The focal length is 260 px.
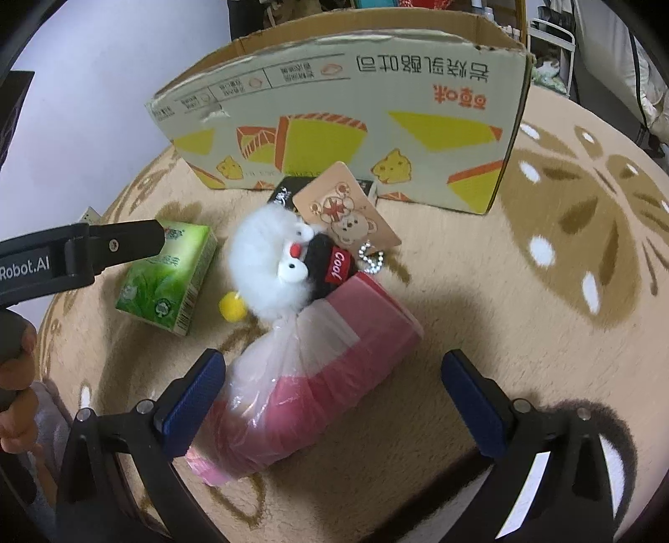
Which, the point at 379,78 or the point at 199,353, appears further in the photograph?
the point at 199,353

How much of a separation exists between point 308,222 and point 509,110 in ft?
0.387

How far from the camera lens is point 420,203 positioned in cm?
15.9

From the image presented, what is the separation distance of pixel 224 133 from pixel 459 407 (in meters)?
0.204

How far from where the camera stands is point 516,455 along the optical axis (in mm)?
43

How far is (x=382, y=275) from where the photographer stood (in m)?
0.141

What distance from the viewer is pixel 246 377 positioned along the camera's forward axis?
0.099 meters

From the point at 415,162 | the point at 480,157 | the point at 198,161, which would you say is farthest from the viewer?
the point at 198,161

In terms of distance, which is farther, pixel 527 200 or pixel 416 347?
pixel 527 200

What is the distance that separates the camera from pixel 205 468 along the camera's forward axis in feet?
0.284

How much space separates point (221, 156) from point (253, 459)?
0.645 ft

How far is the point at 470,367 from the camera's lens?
0.087 metres

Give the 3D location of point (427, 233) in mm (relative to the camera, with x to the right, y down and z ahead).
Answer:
(57, -26, 148)

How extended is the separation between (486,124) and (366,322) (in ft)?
0.357

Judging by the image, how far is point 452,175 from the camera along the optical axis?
0.127 metres

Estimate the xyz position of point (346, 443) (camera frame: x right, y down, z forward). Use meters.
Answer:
(0.006, 0.078, 0.103)

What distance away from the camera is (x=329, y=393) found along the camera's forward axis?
97mm

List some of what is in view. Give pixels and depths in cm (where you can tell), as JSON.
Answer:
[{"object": "clear bag", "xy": [310, 376]}, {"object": "white fluffy plush", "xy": [272, 263], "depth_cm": 11.2}, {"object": "bear tag card", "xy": [347, 209], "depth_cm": 12.0}]
